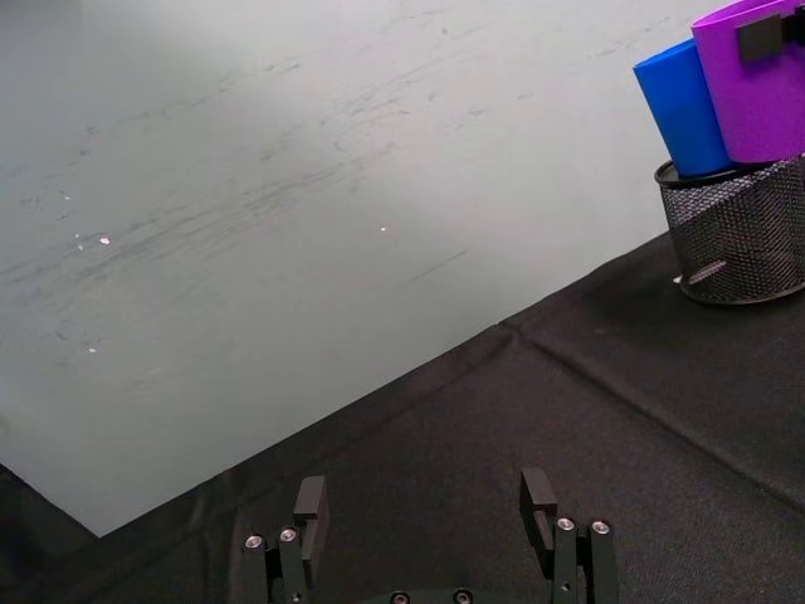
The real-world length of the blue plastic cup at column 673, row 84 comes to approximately 3.3 inches.
